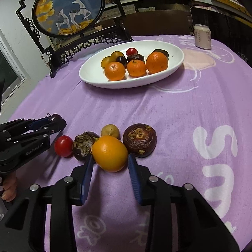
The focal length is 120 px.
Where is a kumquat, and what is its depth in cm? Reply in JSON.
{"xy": [110, 153], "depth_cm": 11.1}
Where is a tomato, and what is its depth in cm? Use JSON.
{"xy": [64, 145], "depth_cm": 14.7}
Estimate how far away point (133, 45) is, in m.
0.311
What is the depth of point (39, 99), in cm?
34.6
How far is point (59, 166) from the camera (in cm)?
15.8
